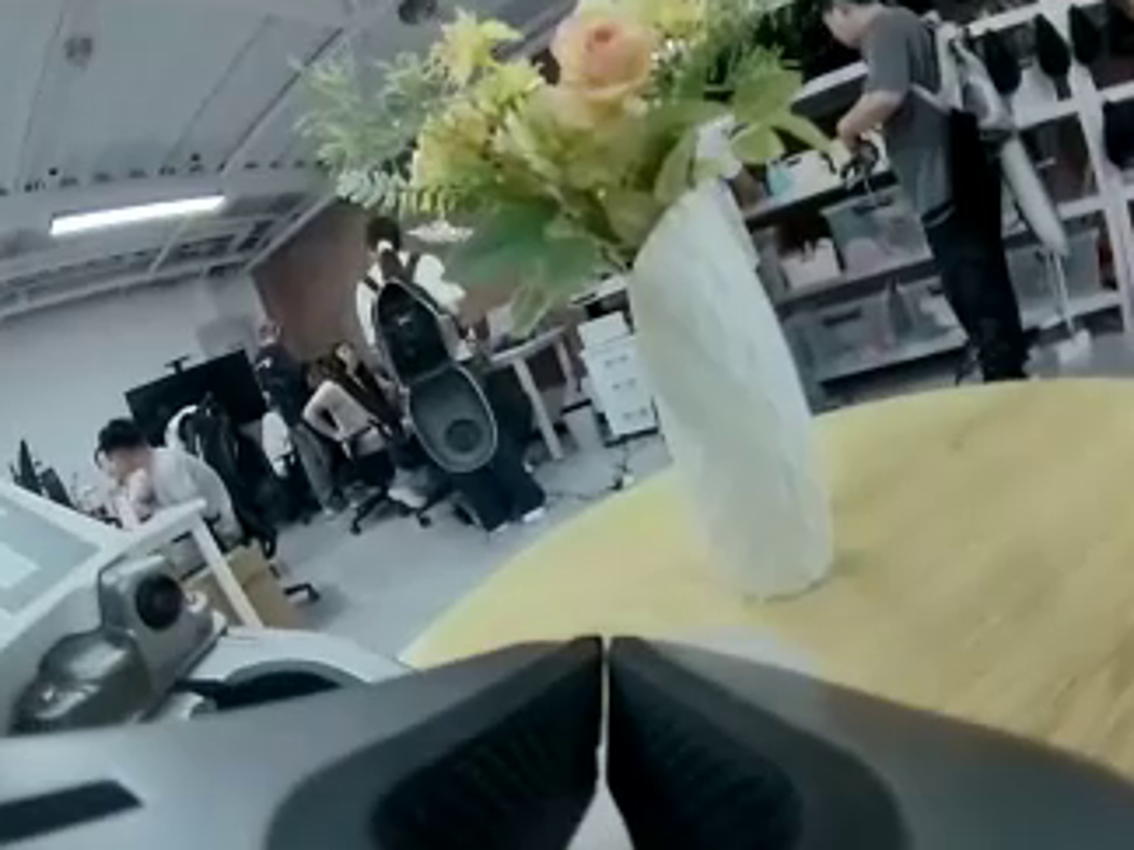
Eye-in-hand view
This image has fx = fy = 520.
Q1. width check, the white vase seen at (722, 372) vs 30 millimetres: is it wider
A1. Yes

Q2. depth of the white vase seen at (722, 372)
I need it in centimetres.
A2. 22.4

